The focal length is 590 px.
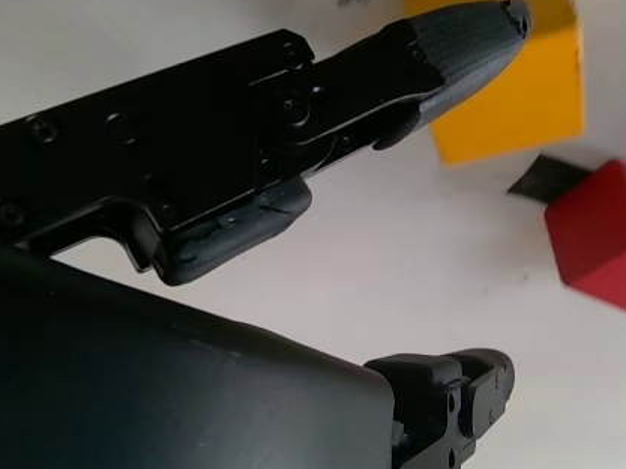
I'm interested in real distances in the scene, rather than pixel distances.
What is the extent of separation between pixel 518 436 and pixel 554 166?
0.33 m

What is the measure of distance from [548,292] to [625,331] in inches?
3.01

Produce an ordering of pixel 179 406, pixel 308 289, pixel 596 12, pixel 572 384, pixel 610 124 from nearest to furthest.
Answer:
pixel 179 406 → pixel 596 12 → pixel 610 124 → pixel 308 289 → pixel 572 384

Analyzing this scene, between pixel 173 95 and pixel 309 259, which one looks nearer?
pixel 173 95

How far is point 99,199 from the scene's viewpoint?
0.262 feet

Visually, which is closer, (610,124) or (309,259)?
(610,124)

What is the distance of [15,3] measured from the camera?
22.0 centimetres

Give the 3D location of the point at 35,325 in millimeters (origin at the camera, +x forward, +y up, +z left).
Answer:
(54, -8, 25)

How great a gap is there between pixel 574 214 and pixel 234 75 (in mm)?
215

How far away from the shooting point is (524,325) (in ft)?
1.23

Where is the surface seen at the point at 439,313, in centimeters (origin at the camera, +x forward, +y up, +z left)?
(37.1, -5.0, -8.0)

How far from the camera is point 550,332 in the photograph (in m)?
0.38

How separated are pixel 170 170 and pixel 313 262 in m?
0.25

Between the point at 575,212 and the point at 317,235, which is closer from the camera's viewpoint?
the point at 575,212

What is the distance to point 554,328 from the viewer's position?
377 millimetres

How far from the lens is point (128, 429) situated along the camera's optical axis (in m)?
0.06

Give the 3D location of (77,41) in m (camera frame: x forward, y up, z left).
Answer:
(0.232, 0.075, 0.091)

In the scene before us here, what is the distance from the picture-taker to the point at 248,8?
217 millimetres

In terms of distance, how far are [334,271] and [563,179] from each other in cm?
13.5

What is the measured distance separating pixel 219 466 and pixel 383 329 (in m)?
0.33

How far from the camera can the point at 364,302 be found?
1.203 ft

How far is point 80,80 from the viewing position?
24.6 cm

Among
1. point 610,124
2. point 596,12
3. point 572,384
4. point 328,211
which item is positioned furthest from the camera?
point 572,384
